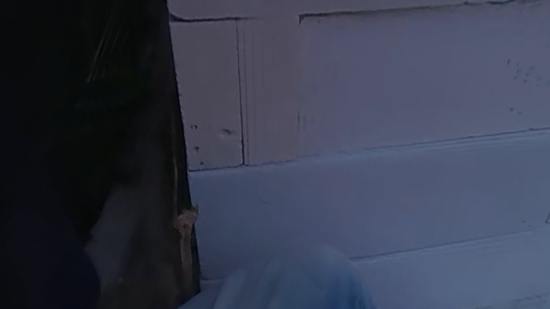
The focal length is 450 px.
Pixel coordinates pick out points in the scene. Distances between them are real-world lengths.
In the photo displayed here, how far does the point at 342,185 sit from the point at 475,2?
0.299m

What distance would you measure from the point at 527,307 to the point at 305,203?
524 millimetres

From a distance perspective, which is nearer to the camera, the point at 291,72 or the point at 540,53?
the point at 291,72

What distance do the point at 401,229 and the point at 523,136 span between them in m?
0.239

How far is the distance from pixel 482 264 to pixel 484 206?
0.144 metres

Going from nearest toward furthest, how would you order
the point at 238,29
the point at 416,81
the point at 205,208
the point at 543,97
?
the point at 238,29 → the point at 205,208 → the point at 543,97 → the point at 416,81

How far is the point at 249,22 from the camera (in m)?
0.489

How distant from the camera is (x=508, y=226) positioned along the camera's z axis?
772mm

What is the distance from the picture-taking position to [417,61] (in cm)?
80.3

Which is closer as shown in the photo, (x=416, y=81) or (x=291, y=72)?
(x=291, y=72)

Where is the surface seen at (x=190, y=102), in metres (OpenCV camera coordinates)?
(-0.100, -0.061, 0.534)

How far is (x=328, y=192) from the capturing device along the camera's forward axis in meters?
0.670

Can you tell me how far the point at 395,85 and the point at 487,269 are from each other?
0.388 meters

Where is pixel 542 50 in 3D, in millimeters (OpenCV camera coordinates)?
(449, -174, 760)

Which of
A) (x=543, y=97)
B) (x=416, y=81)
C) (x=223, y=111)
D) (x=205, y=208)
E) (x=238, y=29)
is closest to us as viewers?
(x=238, y=29)

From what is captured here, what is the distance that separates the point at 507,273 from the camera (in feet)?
2.733

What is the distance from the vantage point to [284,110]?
0.558m

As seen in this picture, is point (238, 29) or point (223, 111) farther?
point (223, 111)

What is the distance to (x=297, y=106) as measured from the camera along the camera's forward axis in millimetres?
561

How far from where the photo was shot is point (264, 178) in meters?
0.614

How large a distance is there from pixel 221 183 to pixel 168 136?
12.2 cm

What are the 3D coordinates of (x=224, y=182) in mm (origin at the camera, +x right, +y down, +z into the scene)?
(-68, 37, 608)

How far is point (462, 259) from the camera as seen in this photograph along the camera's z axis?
2.655 ft
